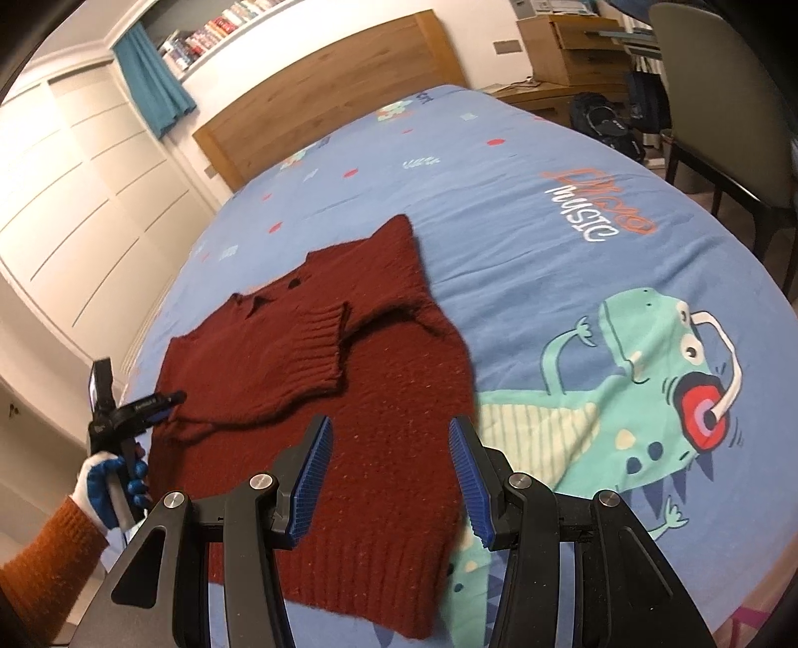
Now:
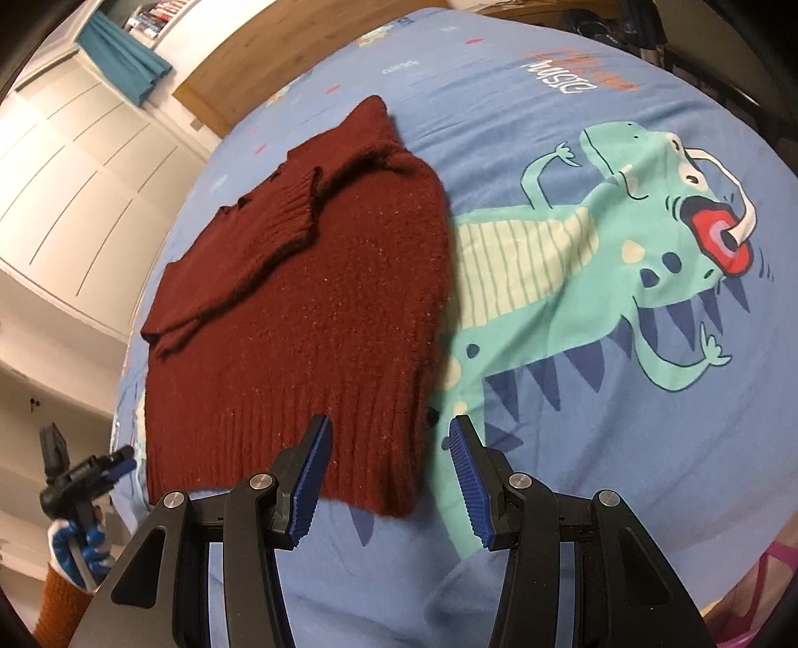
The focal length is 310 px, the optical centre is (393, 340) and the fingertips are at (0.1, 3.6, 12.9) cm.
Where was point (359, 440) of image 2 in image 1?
[388, 582]
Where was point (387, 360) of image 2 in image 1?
[415, 524]
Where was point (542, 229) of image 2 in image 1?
[554, 417]
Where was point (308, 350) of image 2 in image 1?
[339, 500]
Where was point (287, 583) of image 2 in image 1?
out of view
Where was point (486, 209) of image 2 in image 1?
[507, 390]
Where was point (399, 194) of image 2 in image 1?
[429, 360]
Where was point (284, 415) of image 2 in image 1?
[314, 549]
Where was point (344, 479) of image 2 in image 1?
[373, 606]
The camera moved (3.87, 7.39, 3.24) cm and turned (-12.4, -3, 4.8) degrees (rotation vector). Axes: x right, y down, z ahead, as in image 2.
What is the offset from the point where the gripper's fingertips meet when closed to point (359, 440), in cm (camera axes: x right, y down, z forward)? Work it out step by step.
Same point in image 1: (388, 582)
Lens distortion: too large to triangulate
Estimated depth ≈ 17.1 cm
Right of the camera ≈ -2.0 cm
Down from the camera ≈ 5.8 cm
From the fingertips = (right, down, depth) - fingertips = (-2.0, 5.8, 17.1) - (0.1, 3.6, 12.9) = (-2.1, 2.2, 4.2) cm
Between the fingers? no
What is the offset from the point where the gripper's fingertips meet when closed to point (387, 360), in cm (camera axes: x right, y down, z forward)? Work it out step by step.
Same point in image 1: (415, 524)
Lens distortion: too large to triangulate
Estimated depth ≈ 18.0 cm
Right of the camera = (x - centre x) · depth / focal length = (387 - 393) · 18.0 / 310 = -0.3 cm
Down from the camera = (y - centre y) · depth / focal length = (360 - 340) · 18.0 / 310 = 1.2 cm
From the fingertips = (right, down, depth) - fingertips = (-0.3, 1.2, 18.0) - (0.1, 3.6, 12.9) = (-0.4, -2.4, 5.1) cm
Between the fingers? no
